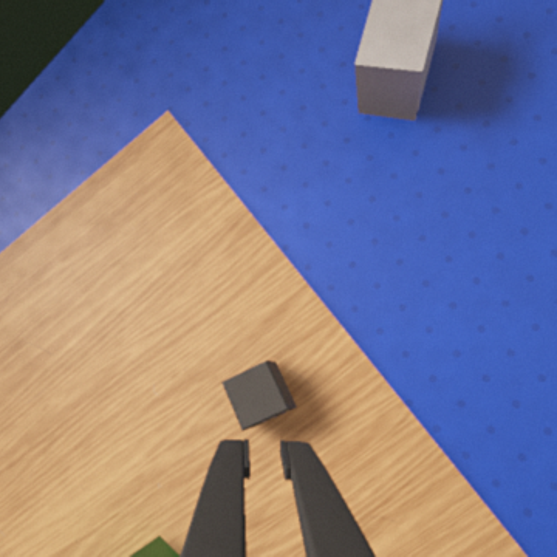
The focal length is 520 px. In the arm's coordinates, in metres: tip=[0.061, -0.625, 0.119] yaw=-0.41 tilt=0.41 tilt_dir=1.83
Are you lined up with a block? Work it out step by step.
Block: pixel (259, 395)
Going straight down, the gripper lands at: (311, 420)
Gap right in the image ≈ -0.023 m
Gap up in the image ≈ 0.013 m
Image right, in the arm's axes = (cos(yaw), sin(yaw)) = (cos(-0.41), sin(-0.41)) = (0.917, -0.399)
Image up, in the arm's axes = (-sin(yaw), cos(yaw)) = (0.399, 0.917)
Move = gap right × image right + gap up × image up = -0.023 × (0.917, -0.399) + 0.013 × (0.399, 0.917) = (-0.016, 0.021) m
Goal = tip + move = (0.061, -0.625) + (-0.016, 0.021) = (0.045, -0.604) m
Distance to move = √((-0.016)² + 0.021²) = 0.026 m
Lined up (within 0.02 m)? 0.026 ≥ 0.02, so no
